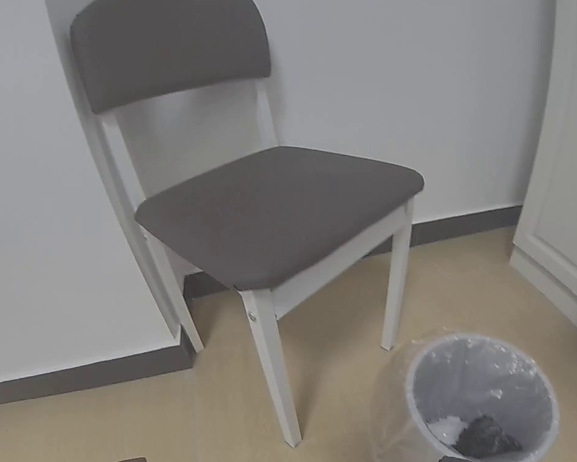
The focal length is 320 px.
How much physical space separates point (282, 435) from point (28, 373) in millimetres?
688

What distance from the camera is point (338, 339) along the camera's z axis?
769mm

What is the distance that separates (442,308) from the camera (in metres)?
0.82

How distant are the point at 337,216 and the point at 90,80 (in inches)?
17.47

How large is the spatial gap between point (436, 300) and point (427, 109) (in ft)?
1.82

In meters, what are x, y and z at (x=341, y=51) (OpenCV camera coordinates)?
(0.128, -0.454, 0.772)

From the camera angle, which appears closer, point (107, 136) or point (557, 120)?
point (107, 136)

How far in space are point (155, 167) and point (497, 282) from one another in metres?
1.05

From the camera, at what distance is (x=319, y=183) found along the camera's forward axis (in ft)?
1.65

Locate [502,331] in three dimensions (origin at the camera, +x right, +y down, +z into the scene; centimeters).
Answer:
(57.7, 24.2, 72.5)

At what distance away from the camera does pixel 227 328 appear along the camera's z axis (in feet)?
2.79

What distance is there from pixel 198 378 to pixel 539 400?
0.71 meters

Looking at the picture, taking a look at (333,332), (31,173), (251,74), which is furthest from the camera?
(333,332)

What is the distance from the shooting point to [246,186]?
0.53 m

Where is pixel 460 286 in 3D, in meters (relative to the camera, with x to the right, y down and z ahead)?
(0.528, 0.153, 0.896)

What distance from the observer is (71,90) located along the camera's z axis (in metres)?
0.44

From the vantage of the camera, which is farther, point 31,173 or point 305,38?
point 305,38

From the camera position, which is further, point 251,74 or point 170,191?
point 251,74

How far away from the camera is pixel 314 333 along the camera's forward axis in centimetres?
79.7

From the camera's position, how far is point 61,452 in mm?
528

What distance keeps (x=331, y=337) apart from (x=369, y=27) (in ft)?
2.61

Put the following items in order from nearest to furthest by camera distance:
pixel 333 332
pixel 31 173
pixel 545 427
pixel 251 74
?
pixel 545 427, pixel 31 173, pixel 251 74, pixel 333 332

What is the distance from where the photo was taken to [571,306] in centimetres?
71.0
